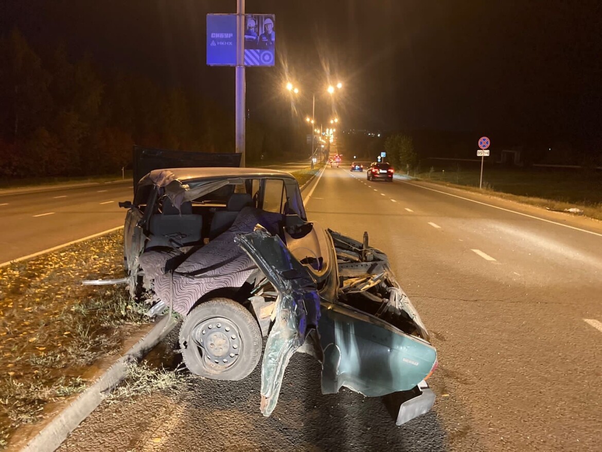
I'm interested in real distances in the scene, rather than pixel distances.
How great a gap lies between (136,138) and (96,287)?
6294 cm

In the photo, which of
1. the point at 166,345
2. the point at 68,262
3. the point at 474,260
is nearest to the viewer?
the point at 166,345

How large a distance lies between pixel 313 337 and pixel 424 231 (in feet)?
34.1

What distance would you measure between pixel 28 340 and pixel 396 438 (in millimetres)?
3513

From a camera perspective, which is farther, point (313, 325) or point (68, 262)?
point (68, 262)

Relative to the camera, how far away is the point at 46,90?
40969 millimetres

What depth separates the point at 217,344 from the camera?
4137 millimetres

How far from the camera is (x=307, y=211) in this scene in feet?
55.0

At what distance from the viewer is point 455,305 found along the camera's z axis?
6598 millimetres

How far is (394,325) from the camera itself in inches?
158

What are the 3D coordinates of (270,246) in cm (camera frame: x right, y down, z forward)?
(-23, 15, 371)

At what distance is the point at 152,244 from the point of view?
5.28m

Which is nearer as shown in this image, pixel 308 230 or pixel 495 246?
pixel 308 230

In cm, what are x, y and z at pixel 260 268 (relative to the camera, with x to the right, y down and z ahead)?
(-30, 31, 366)

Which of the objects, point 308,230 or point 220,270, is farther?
point 308,230

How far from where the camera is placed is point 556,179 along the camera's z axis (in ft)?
161

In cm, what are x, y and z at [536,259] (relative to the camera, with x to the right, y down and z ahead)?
(471, 67, 986)

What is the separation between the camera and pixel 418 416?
145 inches

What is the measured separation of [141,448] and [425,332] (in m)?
2.27

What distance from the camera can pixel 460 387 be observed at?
13.8 feet

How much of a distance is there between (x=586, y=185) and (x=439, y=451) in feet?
142

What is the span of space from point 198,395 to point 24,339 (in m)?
2.01

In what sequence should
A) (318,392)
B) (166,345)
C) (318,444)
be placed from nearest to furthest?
(318,444), (318,392), (166,345)
